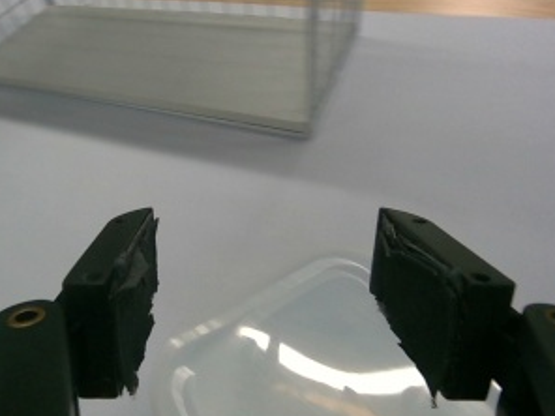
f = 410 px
For the basket at x=330, y=55 versus the container at x=302, y=366, the deeper object is the basket.
Comparing how far the point at x=351, y=306 and the point at x=49, y=145 are from the camera, the nearer is the point at x=351, y=306.
Measured from the camera, the point at x=209, y=21 is 0.431 metres away.
Seen from the camera, of the point at x=27, y=308 and the point at x=370, y=398 the further one is the point at x=370, y=398.
From where the picture was taken, the point at x=501, y=40 is about 0.392 metres away.
